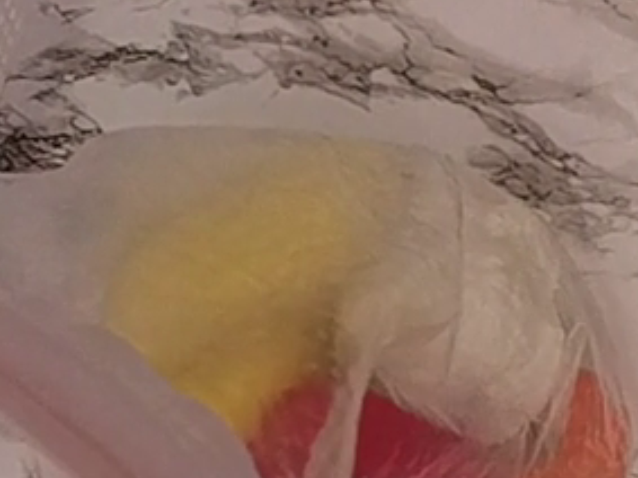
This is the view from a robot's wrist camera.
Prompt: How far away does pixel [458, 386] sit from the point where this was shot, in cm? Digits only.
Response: 29.1

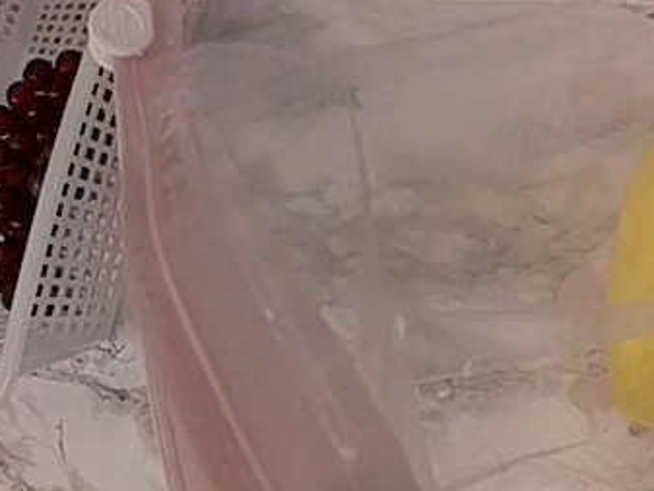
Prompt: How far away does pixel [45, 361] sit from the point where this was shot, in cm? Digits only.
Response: 33.3

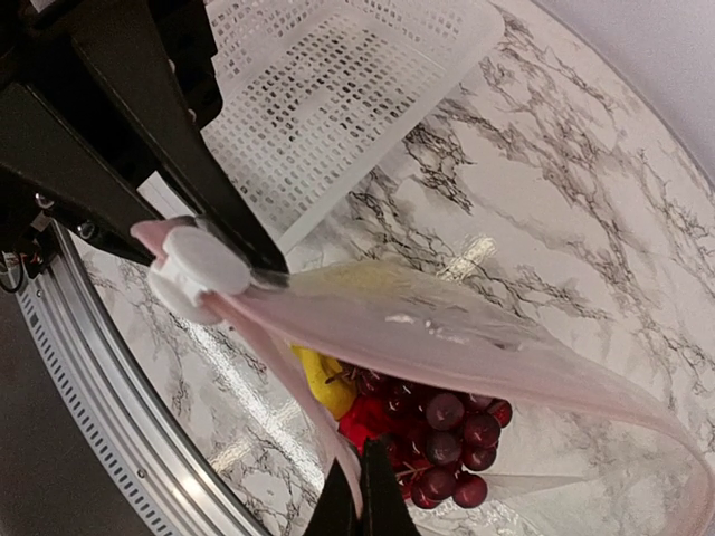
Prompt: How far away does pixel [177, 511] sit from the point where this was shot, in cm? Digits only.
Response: 35.0

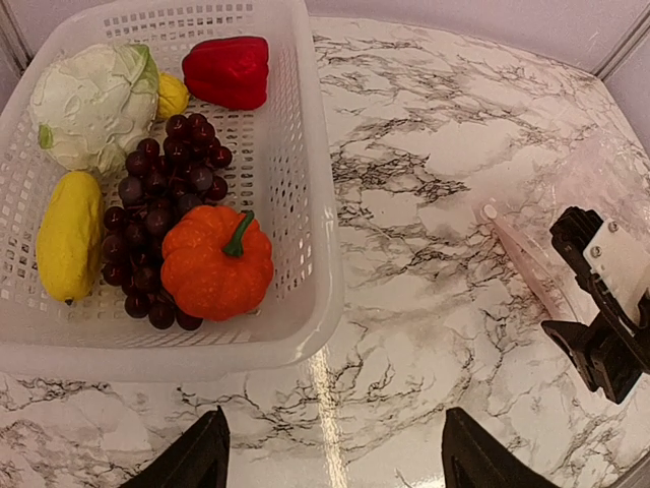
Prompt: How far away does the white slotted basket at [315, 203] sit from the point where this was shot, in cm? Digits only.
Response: 19.2

